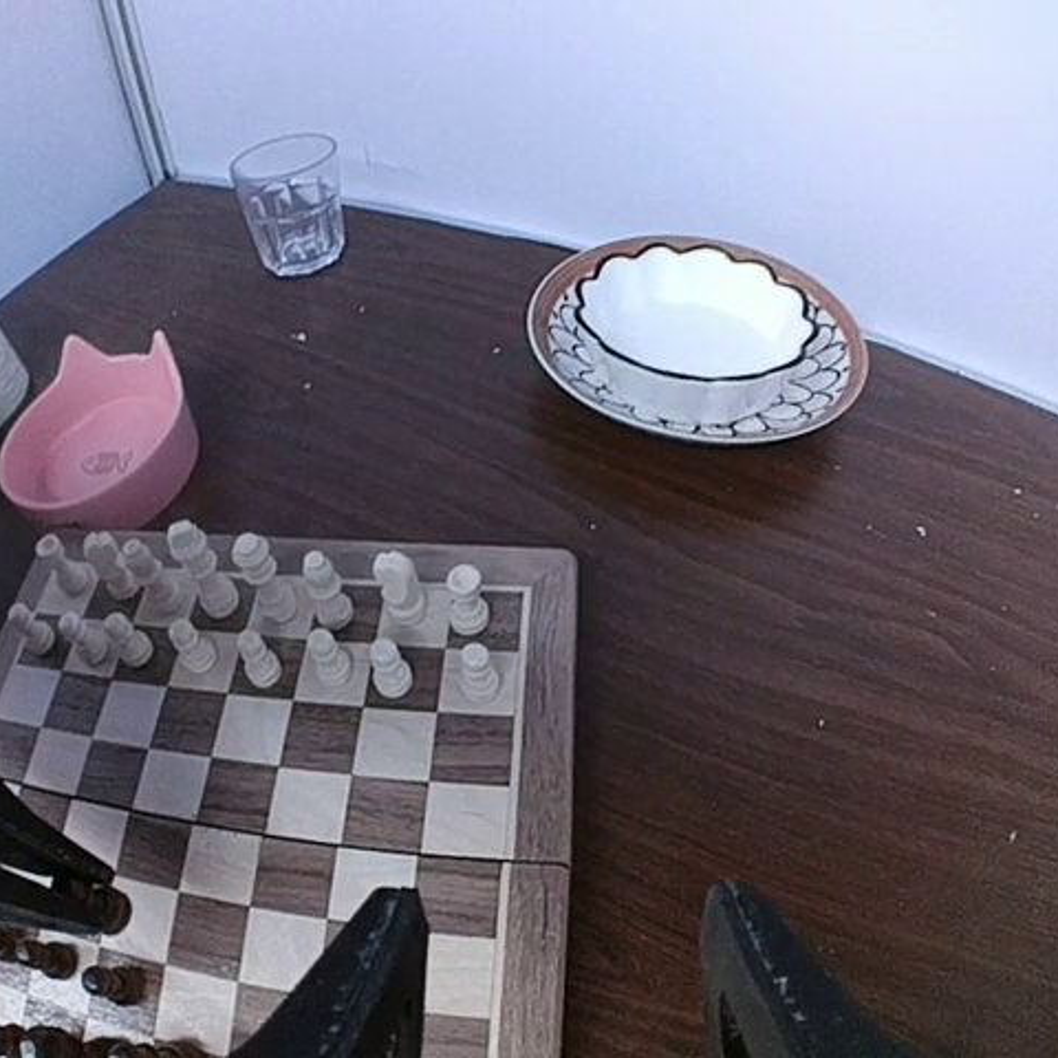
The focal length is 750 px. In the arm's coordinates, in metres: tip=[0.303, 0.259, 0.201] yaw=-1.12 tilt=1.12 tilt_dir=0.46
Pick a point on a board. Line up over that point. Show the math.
Board: pixel (250, 814)
Where the gripper would land: (572, 1008)
Gap right in the picture ~ -0.123 m
Gap up in the picture ~ 0.065 m
Picture right, in the arm's axes = (cos(yaw), sin(yaw)) = (cos(-1.12), sin(-1.12)) = (0.436, -0.900)
Picture up, in the arm's axes = (-sin(yaw), cos(yaw)) = (0.900, 0.436)
Move = gap right * picture right + gap up * picture up = -0.123 * (0.436, -0.900) + 0.065 * (0.900, 0.436) = (0.005, 0.139) m
New position = tip + move = (0.303, 0.259) + (0.005, 0.139) = (0.308, 0.398) m
Length of the move = sqrt(0.005**2 + 0.139**2) = 0.139 m
Lined up to begin with (within 0.02 m)? 0.139 >= 0.02, so no
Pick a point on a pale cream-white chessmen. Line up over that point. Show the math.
Pale cream-white chessmen: pixel (333, 607)
Where the gripper would land: (572, 1008)
Gap right in the picture ~ -0.098 m
Gap up in the picture ~ 0.155 m
Picture right, in the arm's axes = (cos(yaw), sin(yaw)) = (cos(-1.12), sin(-1.12)) = (0.436, -0.900)
Picture up, in the arm's axes = (-sin(yaw), cos(yaw)) = (0.900, 0.436)
Move = gap right * picture right + gap up * picture up = -0.098 * (0.436, -0.900) + 0.155 * (0.900, 0.436) = (0.097, 0.156) m
New position = tip + move = (0.303, 0.259) + (0.097, 0.156) = (0.400, 0.415) m
Length of the move = sqrt(0.097**2 + 0.156**2) = 0.184 m
Lined up to begin with (within 0.02 m)? 0.184 >= 0.02, so no
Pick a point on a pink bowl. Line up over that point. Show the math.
Pink bowl: pixel (98, 452)
Where the gripper would land: (572, 1008)
Gap right in the picture ~ -0.287 m
Gap up in the picture ~ 0.279 m
Picture right, in the arm's axes = (cos(yaw), sin(yaw)) = (cos(-1.12), sin(-1.12)) = (0.436, -0.900)
Picture up, in the arm's axes = (-sin(yaw), cos(yaw)) = (0.900, 0.436)
Move = gap right * picture right + gap up * picture up = -0.287 * (0.436, -0.900) + 0.279 * (0.900, 0.436) = (0.126, 0.380) m
New position = tip + move = (0.303, 0.259) + (0.126, 0.380) = (0.429, 0.639) m
Length of the move = sqrt(0.126**2 + 0.380**2) = 0.400 m
Lined up to begin with (within 0.02 m)? 0.400 >= 0.02, so no
